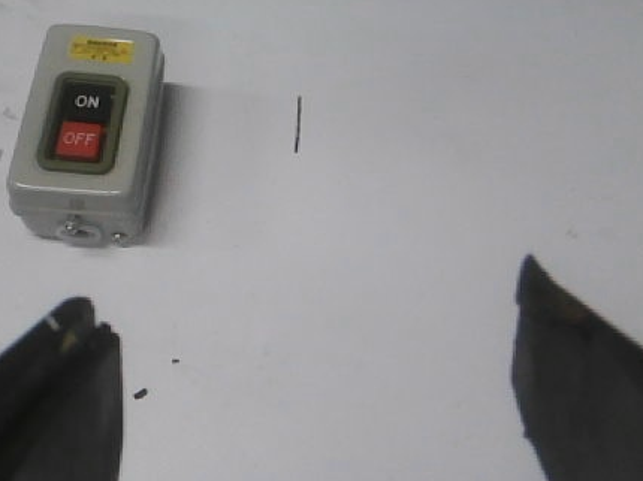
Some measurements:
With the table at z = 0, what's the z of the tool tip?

Around 226 mm

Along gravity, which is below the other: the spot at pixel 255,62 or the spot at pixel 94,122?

The spot at pixel 255,62

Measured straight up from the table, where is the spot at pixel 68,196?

Around 47 mm

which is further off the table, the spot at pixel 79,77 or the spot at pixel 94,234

The spot at pixel 79,77

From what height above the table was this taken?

Around 341 mm

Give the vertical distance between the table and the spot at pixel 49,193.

Around 49 mm

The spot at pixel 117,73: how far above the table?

Around 51 mm

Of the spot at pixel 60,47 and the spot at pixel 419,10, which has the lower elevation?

The spot at pixel 419,10

